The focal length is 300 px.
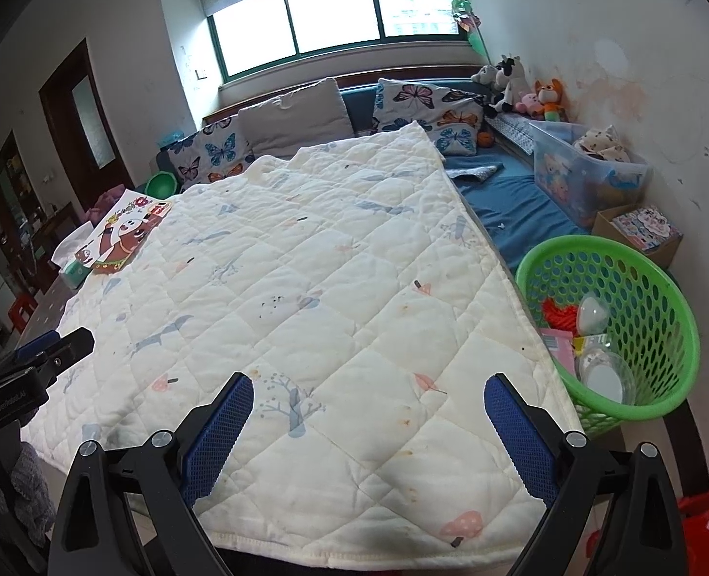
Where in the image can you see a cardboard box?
(643, 228)

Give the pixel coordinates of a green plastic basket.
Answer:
[657,291]

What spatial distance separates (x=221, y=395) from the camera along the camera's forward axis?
0.305ft

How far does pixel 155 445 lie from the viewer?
0.205 ft

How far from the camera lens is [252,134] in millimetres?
1498

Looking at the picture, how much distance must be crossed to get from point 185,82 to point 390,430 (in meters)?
2.289

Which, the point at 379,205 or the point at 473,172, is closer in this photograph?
the point at 379,205

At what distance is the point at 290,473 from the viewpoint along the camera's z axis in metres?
0.170

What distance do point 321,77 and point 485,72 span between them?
1246 mm

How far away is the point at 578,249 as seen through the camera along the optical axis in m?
0.329

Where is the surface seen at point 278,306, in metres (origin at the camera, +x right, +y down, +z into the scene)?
(-0.076, 0.018, 0.291)

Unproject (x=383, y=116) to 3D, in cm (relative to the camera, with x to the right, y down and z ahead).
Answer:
(14.8, -91.8, 141.0)

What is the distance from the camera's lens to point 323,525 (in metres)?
0.141

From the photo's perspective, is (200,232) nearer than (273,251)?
No

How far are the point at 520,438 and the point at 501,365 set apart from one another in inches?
5.35

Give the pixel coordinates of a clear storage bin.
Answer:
(585,174)

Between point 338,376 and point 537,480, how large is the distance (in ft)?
0.574

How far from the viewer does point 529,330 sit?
0.699 ft

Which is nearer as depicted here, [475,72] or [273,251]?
[273,251]

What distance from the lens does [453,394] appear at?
0.193m
